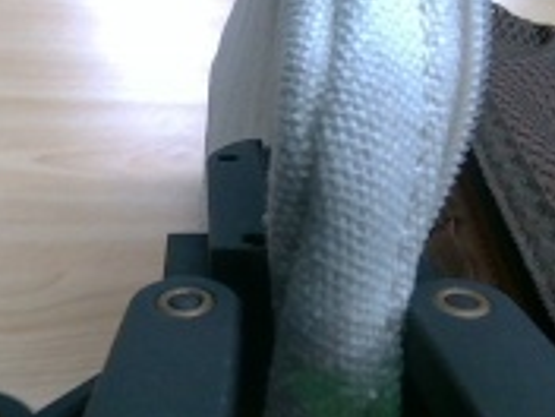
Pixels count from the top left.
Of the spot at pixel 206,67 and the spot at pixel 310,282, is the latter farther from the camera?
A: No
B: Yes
A
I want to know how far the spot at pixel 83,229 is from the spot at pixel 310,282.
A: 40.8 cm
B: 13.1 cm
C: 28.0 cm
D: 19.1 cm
D
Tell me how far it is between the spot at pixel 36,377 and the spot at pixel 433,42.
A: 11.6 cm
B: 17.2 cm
B
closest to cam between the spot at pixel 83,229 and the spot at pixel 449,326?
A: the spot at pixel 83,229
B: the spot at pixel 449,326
B
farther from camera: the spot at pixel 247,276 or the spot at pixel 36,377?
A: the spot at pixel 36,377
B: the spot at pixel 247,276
A
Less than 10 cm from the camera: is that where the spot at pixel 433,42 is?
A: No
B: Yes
B
